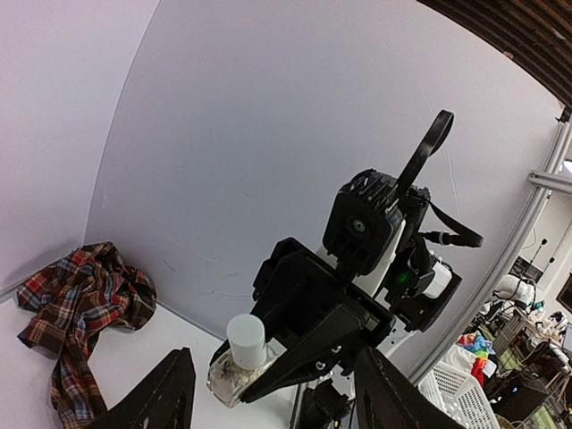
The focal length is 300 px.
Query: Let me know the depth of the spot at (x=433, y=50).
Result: Depth: 53.5 cm.
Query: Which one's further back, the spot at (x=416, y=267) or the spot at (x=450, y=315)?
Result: The farther one is the spot at (x=450, y=315).
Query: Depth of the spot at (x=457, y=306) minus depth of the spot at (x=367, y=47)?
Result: The gap is 8.6 cm.
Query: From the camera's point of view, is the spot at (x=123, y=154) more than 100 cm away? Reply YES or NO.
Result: NO
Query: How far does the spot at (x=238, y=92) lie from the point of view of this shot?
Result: Approximately 64.0 cm.
